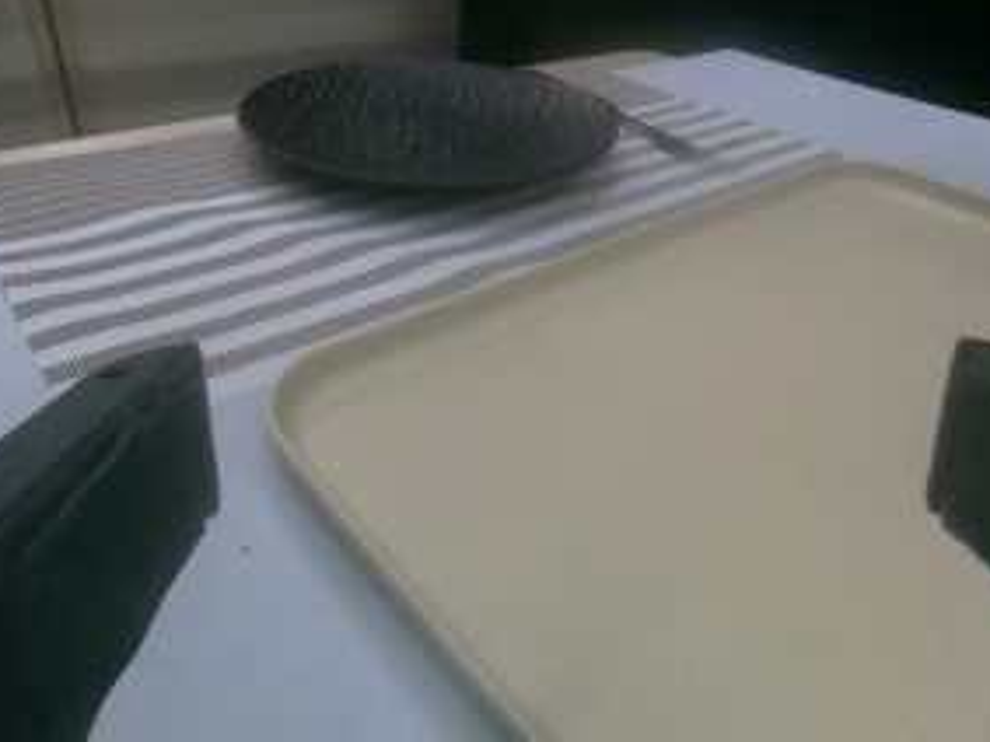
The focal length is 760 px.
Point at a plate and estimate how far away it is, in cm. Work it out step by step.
Pixel: (428, 124)
Endpoints: (239, 111), (612, 136)
Span in pixels = √((612 − 239)² + (136 − 111)²) = 374 px
True span ≈ 20.1 cm
Depth = focal length × true span ÷ span in pixels = 760 × 20.1 ÷ 374 = 40.8 cm
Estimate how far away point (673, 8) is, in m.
1.22
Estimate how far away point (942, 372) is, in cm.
27.2
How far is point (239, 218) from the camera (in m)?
0.34
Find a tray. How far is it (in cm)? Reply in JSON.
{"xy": [610, 453], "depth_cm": 22.5}
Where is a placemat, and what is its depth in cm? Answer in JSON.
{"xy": [162, 243], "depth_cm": 32.2}
